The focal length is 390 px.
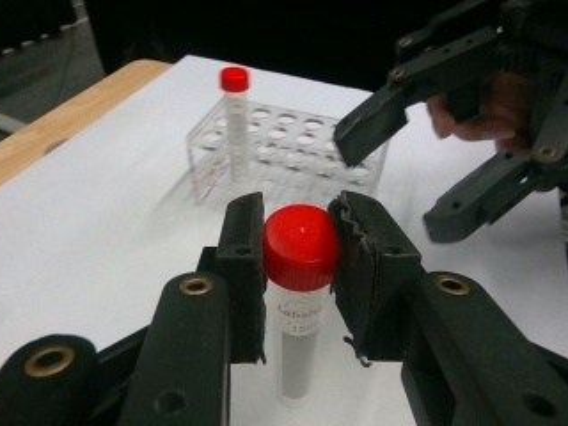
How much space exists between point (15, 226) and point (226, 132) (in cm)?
20.5

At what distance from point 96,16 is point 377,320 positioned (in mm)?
1521

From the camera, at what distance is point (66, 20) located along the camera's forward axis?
2166 mm

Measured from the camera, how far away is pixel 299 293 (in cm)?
8.9

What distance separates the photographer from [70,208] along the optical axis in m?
0.34

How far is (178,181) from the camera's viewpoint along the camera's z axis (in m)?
0.38

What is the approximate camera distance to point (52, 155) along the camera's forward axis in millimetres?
400

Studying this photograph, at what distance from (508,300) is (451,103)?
0.558ft

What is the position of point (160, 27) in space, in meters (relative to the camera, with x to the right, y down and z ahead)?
(-0.445, -0.668, 1.361)

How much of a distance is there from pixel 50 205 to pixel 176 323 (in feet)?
1.15

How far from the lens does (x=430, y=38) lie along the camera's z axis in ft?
0.66

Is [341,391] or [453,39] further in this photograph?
[341,391]

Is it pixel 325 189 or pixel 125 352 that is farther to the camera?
pixel 325 189

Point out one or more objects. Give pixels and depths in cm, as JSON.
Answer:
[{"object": "red-capped tube", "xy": [297, 293], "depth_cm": 8.9}]

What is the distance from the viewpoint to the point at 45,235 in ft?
1.05

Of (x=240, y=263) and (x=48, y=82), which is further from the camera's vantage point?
(x=48, y=82)

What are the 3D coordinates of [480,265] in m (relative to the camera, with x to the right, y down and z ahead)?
(0.158, 0.042, 0.318)

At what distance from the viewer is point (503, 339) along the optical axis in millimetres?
57
